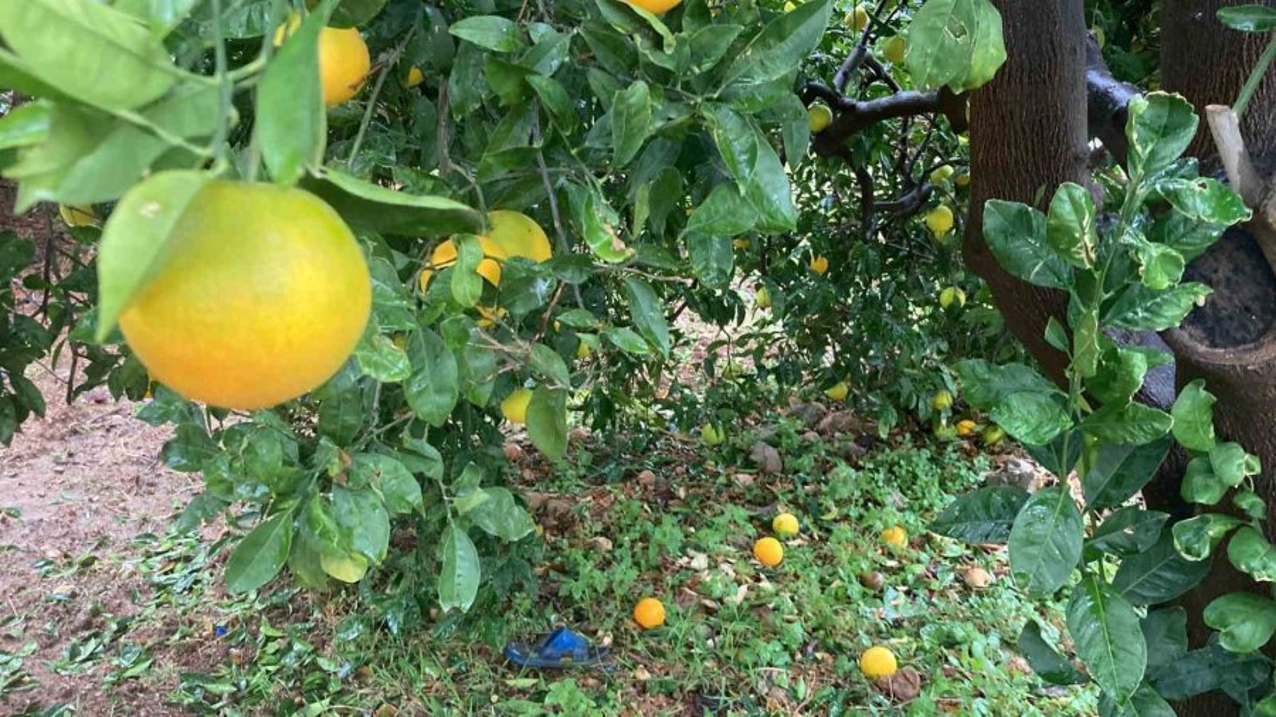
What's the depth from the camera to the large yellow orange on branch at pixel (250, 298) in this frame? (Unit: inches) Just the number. 15.8
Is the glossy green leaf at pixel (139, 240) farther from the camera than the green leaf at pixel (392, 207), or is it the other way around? green leaf
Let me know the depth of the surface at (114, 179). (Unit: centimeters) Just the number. 37.0
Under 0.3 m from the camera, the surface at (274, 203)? nope
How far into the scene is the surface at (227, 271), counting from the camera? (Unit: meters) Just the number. 0.399
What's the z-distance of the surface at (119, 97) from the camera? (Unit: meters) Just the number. 0.378
